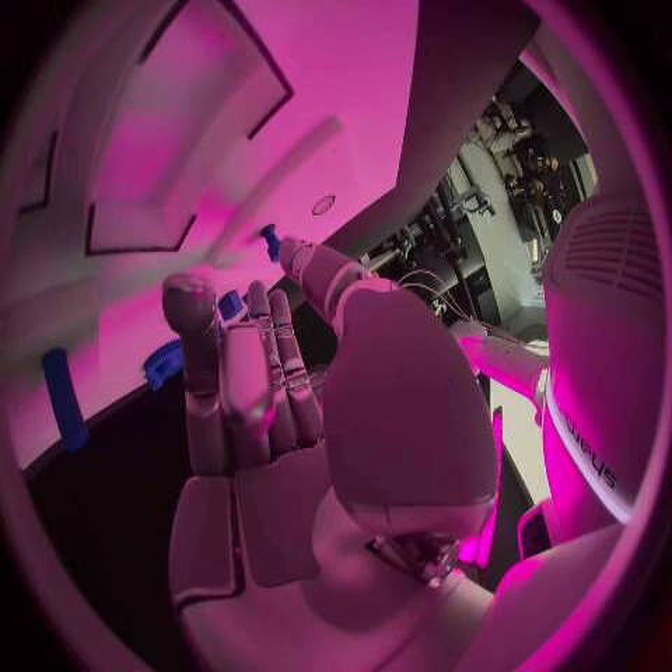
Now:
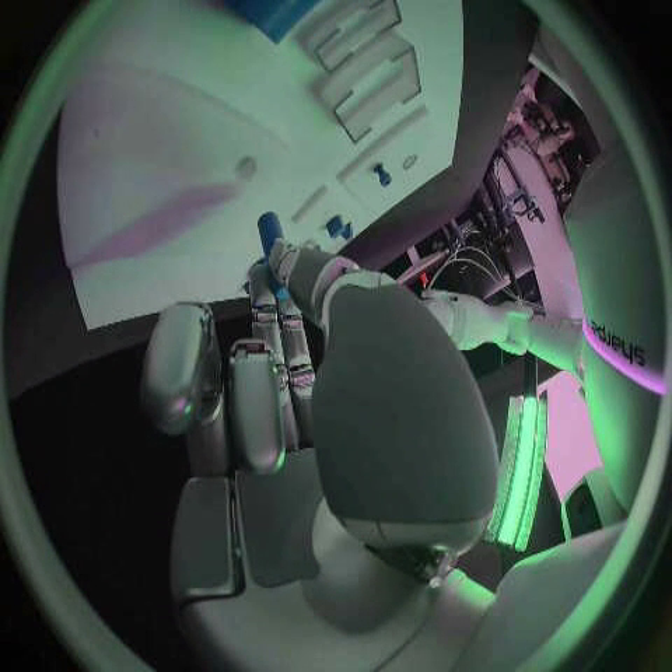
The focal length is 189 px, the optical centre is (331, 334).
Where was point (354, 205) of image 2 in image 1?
[252, 269]
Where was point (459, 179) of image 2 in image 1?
[406, 195]
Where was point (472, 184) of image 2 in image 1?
[423, 195]
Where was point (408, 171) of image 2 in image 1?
[325, 211]
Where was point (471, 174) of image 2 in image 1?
[421, 187]
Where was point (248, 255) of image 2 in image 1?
[133, 361]
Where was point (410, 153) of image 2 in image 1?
[322, 191]
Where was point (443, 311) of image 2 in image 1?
hidden
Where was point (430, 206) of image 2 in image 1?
[371, 227]
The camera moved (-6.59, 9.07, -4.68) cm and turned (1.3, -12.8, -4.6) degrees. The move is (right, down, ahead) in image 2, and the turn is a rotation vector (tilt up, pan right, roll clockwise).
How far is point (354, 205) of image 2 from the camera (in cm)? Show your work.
Match in image 1: (252, 269)
Lens distortion: too large to triangulate
Estimated depth: about 23.6 cm
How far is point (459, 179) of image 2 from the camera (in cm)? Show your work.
Match in image 1: (406, 195)
Lens distortion: too large to triangulate
Estimated depth: about 30.4 cm
